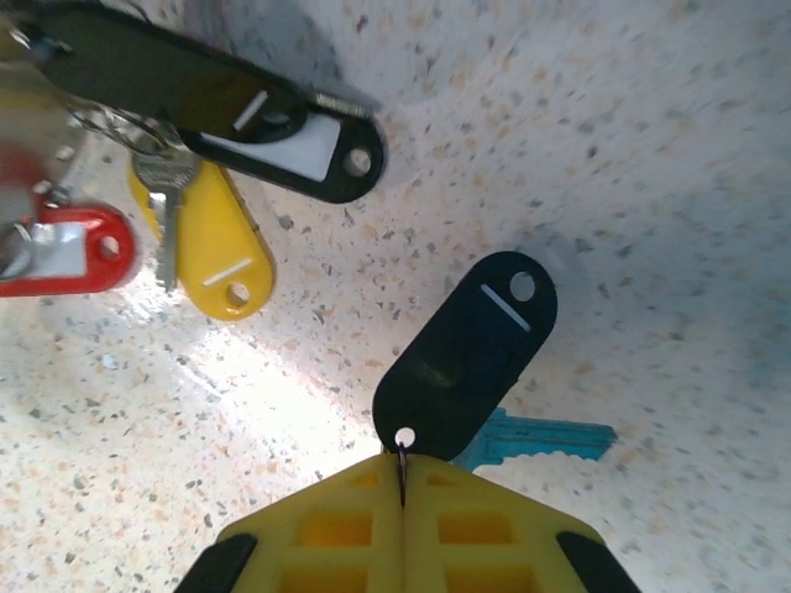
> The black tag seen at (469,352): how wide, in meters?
~0.022 meters
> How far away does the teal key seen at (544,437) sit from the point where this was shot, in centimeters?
~11.7 centimeters
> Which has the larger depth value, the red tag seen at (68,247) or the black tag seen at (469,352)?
the red tag
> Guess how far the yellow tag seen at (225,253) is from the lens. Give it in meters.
~0.119 meters
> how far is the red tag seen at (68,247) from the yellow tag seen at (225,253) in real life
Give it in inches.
~1.6 inches
